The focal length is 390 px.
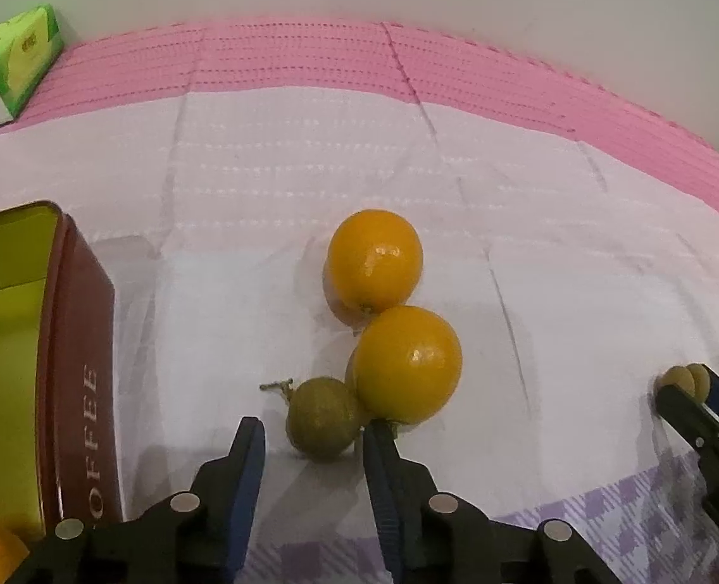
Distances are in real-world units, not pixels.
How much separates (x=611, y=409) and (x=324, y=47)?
0.311 meters

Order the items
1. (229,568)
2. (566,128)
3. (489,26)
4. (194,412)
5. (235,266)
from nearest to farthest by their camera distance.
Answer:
(229,568), (194,412), (235,266), (566,128), (489,26)

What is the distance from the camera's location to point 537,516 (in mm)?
125

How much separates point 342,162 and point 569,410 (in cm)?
16.4

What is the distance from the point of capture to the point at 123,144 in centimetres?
18.3

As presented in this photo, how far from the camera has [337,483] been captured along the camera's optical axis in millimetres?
120

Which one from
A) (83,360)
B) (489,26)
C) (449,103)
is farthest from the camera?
(489,26)

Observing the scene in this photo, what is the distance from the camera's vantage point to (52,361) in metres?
0.080

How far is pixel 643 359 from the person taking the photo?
0.576 ft

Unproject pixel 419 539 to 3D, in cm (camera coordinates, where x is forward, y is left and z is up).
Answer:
(6.6, -1.3, -4.8)

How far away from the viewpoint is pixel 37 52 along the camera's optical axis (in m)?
0.200

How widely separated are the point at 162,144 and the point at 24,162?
0.332ft

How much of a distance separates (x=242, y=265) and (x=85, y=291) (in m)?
0.065

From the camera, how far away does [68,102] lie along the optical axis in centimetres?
20.2

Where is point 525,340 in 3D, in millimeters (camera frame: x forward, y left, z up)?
(164, -75, -20)

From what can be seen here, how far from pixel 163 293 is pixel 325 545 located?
0.373ft

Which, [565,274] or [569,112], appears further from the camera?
[569,112]

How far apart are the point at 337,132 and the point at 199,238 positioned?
102mm

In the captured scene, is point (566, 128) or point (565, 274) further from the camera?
point (566, 128)

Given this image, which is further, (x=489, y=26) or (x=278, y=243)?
(x=489, y=26)

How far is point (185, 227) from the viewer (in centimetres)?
16.0

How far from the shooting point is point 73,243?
102 mm

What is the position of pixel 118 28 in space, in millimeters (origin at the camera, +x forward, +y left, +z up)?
(255, 215, 262)
